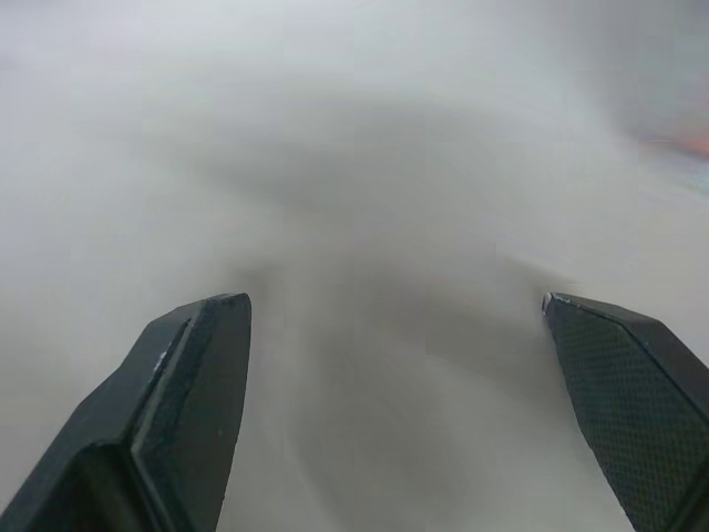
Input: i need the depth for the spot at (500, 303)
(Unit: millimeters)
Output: Around 103 mm.
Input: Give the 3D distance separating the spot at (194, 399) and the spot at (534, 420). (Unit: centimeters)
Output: Around 6.5 cm.
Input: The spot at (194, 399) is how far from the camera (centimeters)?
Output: Around 6.3 cm.
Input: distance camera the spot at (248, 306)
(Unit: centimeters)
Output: Around 10.0 cm.
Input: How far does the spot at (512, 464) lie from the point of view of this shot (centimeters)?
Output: Around 8.1 cm.
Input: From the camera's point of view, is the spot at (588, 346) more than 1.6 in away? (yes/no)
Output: Yes.
